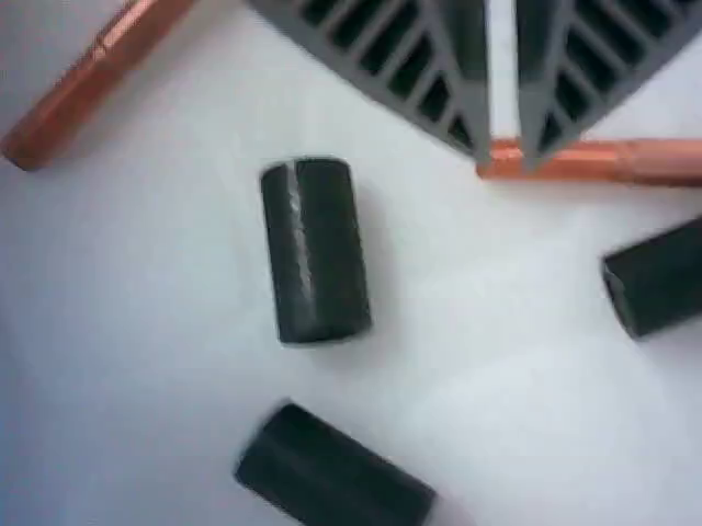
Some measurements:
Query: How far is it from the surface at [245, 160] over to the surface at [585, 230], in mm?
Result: Estimated: 156 mm.
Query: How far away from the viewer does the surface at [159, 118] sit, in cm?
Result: I'd estimate 22.0 cm.
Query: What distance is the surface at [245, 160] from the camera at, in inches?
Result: Close to 8.7 in.
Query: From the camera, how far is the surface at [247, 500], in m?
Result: Its depth is about 0.235 m.
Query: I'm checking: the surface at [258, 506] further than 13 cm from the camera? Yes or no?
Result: Yes
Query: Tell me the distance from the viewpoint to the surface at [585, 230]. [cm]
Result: About 22.4 cm.
